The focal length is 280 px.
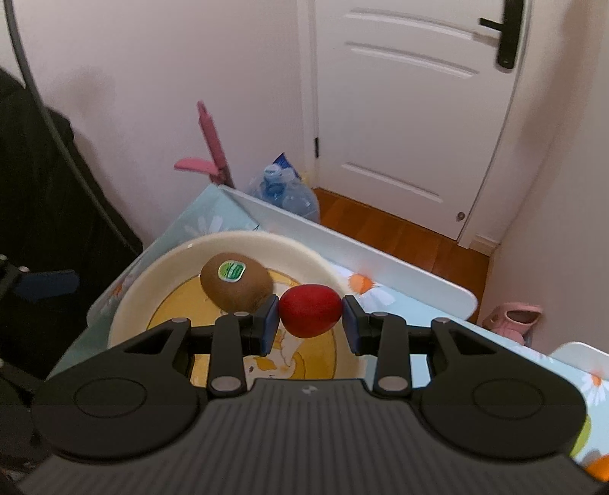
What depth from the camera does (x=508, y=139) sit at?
30.40 inches

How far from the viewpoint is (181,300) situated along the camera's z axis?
0.758 ft

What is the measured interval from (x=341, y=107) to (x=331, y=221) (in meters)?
0.53

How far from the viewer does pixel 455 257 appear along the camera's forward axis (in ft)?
3.83

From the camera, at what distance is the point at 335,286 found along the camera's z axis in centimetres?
21.1

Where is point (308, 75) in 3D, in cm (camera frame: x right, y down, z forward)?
(0.0, -65.1, 104.5)

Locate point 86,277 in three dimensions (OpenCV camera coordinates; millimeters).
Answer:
(-407, 80, 398)

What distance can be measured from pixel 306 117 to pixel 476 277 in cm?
104.5

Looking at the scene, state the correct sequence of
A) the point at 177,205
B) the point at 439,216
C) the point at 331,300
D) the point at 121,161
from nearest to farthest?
the point at 331,300 → the point at 121,161 → the point at 177,205 → the point at 439,216

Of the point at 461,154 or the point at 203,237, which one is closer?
the point at 203,237

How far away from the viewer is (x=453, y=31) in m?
0.64

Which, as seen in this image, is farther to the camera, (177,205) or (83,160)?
(177,205)

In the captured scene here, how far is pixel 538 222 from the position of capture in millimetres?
683

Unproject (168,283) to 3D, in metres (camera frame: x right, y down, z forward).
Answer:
(-0.127, 0.045, 0.233)

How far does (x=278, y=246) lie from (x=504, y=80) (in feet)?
3.03

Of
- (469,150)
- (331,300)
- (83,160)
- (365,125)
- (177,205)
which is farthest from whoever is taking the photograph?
(365,125)

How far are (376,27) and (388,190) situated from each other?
0.72m

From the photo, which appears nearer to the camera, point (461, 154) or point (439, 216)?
point (461, 154)

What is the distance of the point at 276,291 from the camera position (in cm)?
23.6

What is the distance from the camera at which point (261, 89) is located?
0.91 metres

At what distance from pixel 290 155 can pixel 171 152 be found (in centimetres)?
65.3

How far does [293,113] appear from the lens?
1.14 meters

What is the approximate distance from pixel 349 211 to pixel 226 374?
4.403 feet
